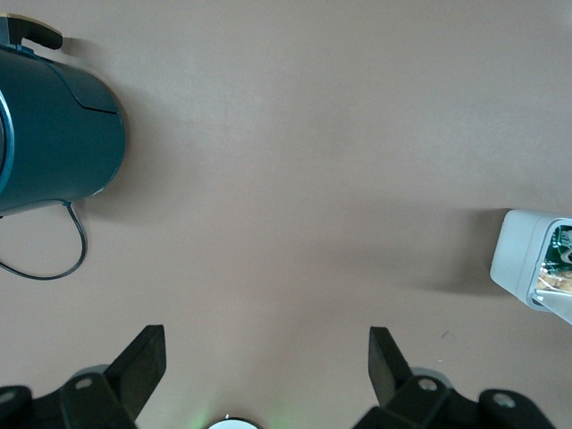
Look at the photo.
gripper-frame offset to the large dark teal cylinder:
Left: 27.9 centimeters, up: 14.5 centimeters and forward: 28.8 centimeters.
